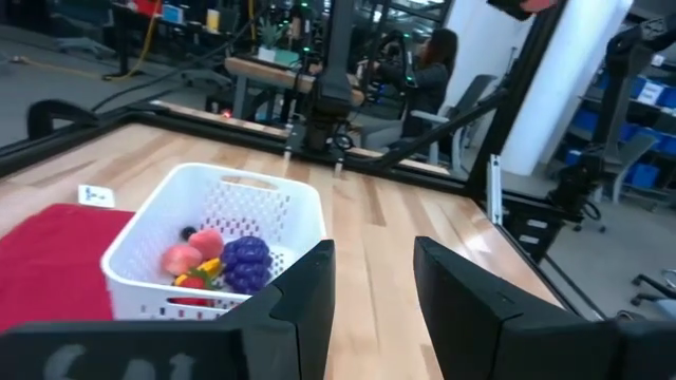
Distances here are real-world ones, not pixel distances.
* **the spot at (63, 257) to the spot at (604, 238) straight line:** 4.865 metres.
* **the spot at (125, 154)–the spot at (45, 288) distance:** 0.324 metres.
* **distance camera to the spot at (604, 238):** 3.882 metres.
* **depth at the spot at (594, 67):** 4.535 metres.
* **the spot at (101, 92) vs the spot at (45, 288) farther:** The spot at (101, 92).
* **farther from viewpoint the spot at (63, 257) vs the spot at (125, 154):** The spot at (125, 154).
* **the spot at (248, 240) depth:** 0.342 metres.
